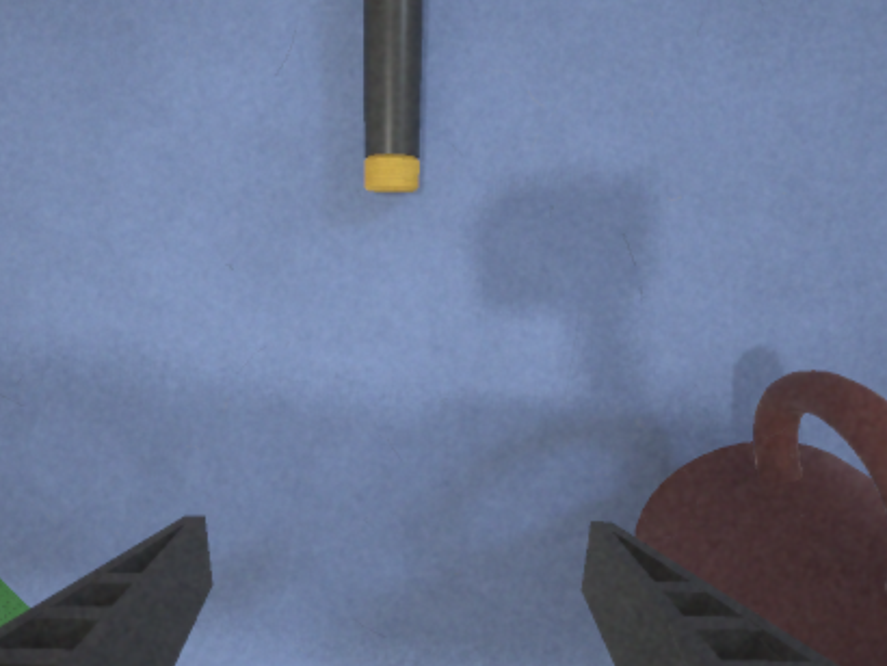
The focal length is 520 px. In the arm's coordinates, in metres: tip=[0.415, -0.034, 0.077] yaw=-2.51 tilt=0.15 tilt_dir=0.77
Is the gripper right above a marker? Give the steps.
Marker: pixel (392, 37)
Where the gripper would land: (434, 413)
Gap right in the image ≈ -0.012 m
Gap up in the image ≈ 0.107 m
Image right, in the arm's axes = (cos(yaw), sin(yaw)) = (cos(-2.51), sin(-2.51)) = (-0.807, -0.590)
Image up, in the arm's axes = (-sin(yaw), cos(yaw)) = (0.590, -0.807)
Move = gap right × image right + gap up × image up = -0.012 × (-0.807, -0.590) + 0.107 × (0.590, -0.807) = (0.073, -0.079) m
New position = tip + move = (0.415, -0.034) + (0.073, -0.079) = (0.488, -0.113) m
Length of the move = √(0.073² + (-0.079)²) = 0.108 m
Lined up (within 0.02 m)? 0.108 ≥ 0.02, so no
